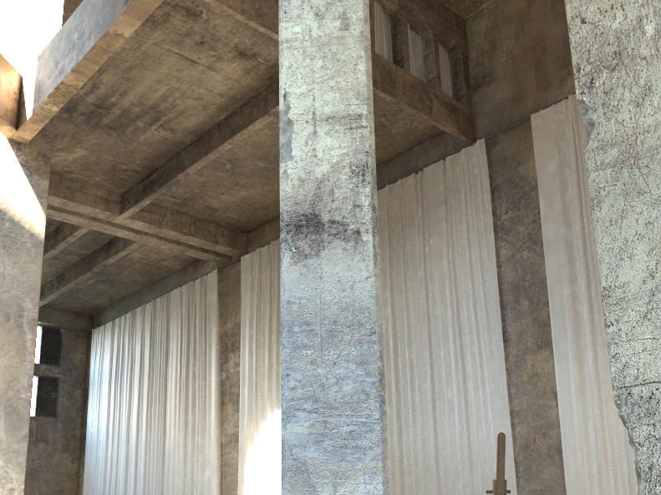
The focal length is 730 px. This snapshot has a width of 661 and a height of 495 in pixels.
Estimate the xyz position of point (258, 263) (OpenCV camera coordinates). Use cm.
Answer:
(-180, 41, 1847)

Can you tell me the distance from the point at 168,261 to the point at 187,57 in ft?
31.2

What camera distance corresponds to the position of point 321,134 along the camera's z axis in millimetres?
2577

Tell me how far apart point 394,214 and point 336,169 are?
12873mm

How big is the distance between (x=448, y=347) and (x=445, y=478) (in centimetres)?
238

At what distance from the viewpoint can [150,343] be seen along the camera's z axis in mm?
21859

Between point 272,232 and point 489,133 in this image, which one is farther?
point 272,232

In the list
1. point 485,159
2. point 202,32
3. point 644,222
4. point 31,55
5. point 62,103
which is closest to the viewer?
point 644,222

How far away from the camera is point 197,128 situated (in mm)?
14777

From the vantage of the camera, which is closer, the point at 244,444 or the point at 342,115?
the point at 342,115

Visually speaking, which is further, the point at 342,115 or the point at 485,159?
the point at 485,159

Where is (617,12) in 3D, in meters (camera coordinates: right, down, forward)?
(0.97, -0.79, 2.63)

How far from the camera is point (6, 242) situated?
7.52 metres

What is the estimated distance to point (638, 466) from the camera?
2.14 meters

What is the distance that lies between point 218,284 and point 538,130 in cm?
1005

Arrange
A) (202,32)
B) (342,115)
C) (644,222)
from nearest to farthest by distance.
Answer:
(644,222) < (342,115) < (202,32)

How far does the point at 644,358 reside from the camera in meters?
2.22

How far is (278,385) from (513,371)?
6273 millimetres

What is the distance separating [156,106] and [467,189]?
5982mm

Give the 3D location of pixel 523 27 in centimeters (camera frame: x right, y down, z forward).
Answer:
(356, -403, 1426)

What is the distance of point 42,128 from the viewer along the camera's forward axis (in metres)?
8.21

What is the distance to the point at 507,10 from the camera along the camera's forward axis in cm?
1466

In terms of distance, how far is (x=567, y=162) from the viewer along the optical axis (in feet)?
41.1
